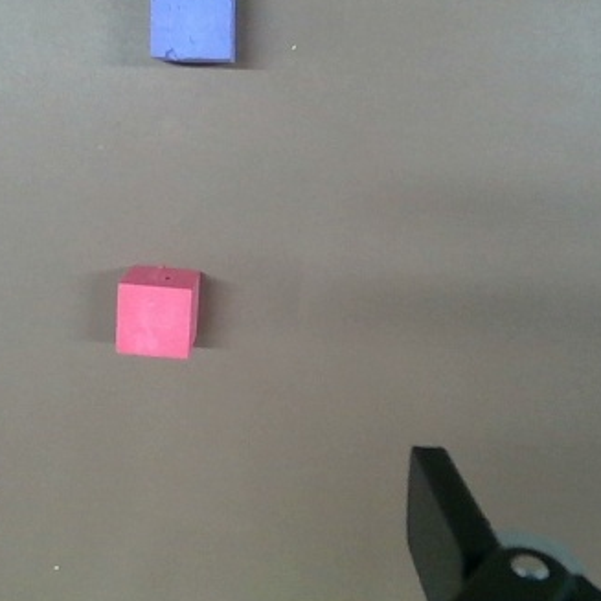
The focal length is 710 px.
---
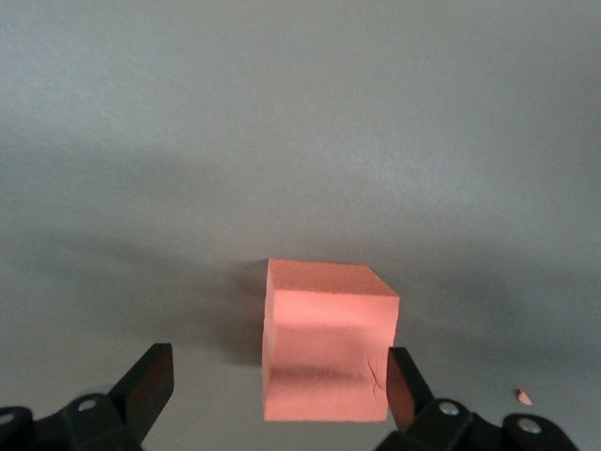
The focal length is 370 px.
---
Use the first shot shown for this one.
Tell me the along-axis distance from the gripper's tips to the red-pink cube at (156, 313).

about 0.407 m

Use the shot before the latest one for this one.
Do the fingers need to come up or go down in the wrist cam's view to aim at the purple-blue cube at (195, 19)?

up

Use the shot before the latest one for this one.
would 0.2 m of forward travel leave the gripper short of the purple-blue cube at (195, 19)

yes

